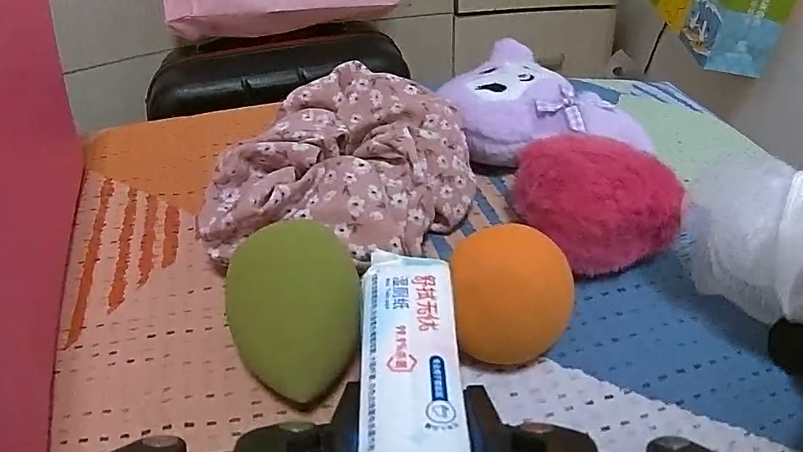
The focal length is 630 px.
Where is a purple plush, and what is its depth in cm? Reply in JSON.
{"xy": [529, 110], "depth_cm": 26.2}
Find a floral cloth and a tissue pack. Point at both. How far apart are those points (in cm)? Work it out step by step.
Floral cloth: at (341, 177), depth ≈ 20.9 cm
Tissue pack: at (414, 399), depth ≈ 12.3 cm
Difference in the image plane ≈ 6.0 cm
Depth difference = 20.9 − 12.3 = 8.6 cm
Total distance = √(difference in the image plane² + depth difference²) = √(6.0² + 8.6²) = 10.5 cm
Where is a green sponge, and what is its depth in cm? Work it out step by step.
Location: (291, 315)
Edges: (290, 218), (296, 405)
Apparent size = √((296 − 290)² + (405 − 218)²) = 187 px
Actual size ≈ 5.4 cm
Distance = focal length × actual size / apparent size = 630 × 5.4 / 187 = 18.2 cm
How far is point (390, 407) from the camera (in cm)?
12.2
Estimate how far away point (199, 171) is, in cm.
28.4
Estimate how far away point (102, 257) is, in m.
0.229
